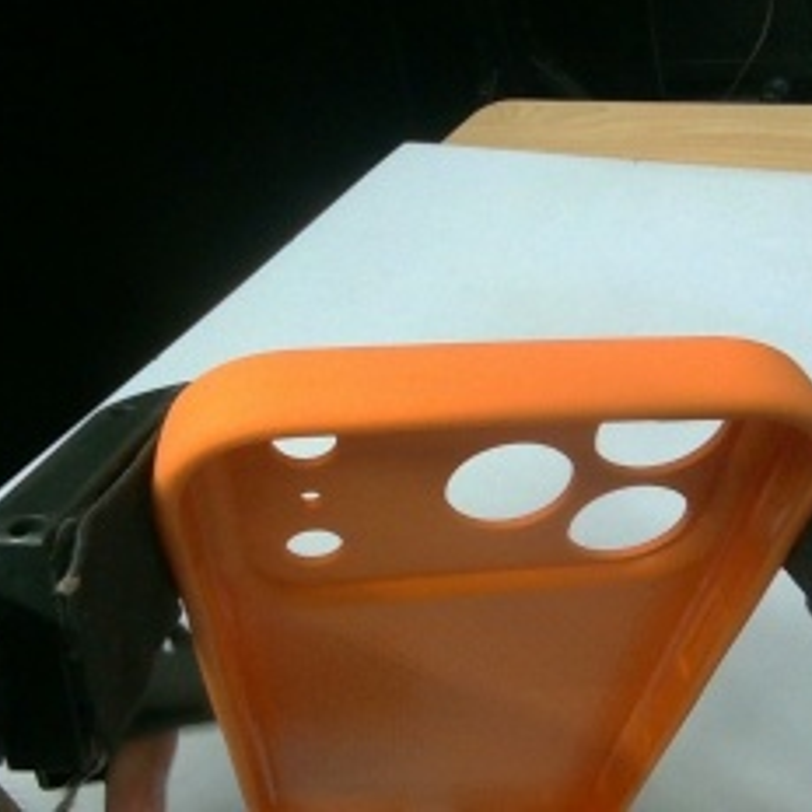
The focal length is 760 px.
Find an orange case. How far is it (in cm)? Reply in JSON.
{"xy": [456, 663], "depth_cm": 10.7}
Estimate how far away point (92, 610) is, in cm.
6.7
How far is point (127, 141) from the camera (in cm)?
99.6
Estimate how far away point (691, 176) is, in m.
0.411
